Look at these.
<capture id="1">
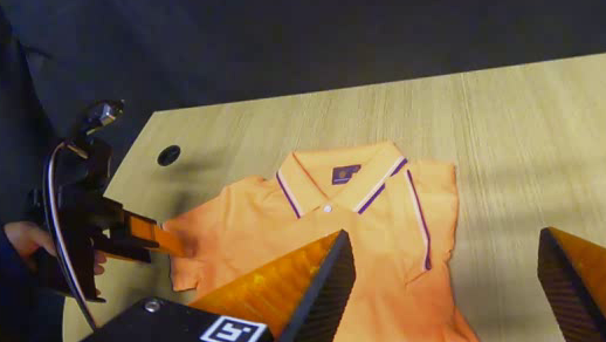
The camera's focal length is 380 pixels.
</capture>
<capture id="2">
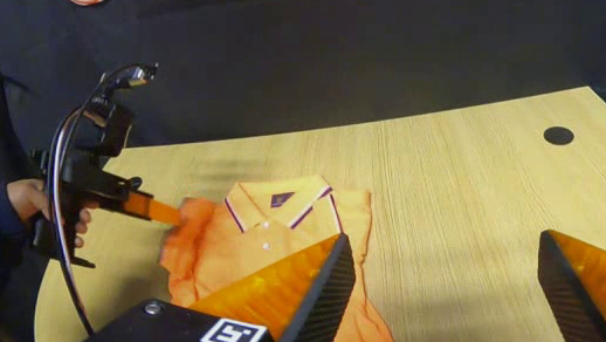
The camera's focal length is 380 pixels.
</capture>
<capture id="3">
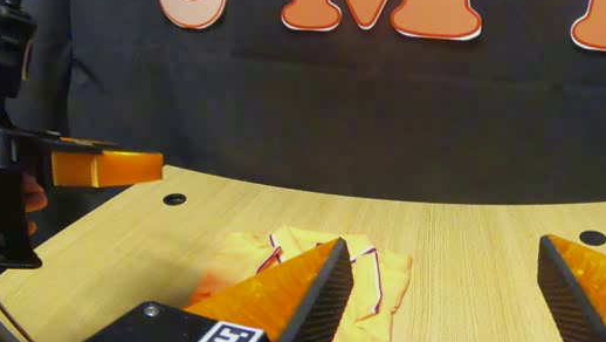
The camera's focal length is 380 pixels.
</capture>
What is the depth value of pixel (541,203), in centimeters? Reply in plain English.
About 61.3 cm.
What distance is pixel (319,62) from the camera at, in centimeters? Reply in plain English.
That's 63.5 cm.
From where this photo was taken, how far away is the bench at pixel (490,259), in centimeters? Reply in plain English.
I'd say 51.9 cm.
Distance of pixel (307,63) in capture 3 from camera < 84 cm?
Yes.
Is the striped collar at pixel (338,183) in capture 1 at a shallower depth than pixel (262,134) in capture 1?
Yes.
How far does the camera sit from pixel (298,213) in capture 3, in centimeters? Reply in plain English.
Roughly 70.3 cm from the viewpoint.
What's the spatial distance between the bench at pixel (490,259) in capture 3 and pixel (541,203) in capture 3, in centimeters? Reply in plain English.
I get 20.6 cm.
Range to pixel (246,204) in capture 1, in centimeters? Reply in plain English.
Roughly 48.6 cm from the viewpoint.
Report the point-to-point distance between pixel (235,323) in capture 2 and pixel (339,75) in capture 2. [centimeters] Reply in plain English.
I get 56.9 cm.
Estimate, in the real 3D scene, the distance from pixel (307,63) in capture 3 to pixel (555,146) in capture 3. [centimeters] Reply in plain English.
Roughly 47.3 cm.
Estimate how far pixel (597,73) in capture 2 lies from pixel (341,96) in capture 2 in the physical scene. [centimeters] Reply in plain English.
Roughly 48.4 cm in a straight line.
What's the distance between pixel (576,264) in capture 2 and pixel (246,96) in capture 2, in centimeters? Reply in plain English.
The distance is about 64.1 cm.
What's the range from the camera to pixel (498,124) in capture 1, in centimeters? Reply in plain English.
43.0 cm, roughly.
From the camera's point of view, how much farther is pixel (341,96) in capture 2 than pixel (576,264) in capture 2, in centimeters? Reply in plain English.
Close to 54.1 cm.
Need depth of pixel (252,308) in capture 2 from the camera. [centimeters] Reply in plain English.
Estimated at 11.3 cm.
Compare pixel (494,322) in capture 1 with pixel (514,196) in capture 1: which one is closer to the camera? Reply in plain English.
It looks like pixel (494,322) in capture 1 is nearer.
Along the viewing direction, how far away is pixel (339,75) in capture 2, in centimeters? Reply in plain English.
That's 61.1 cm.
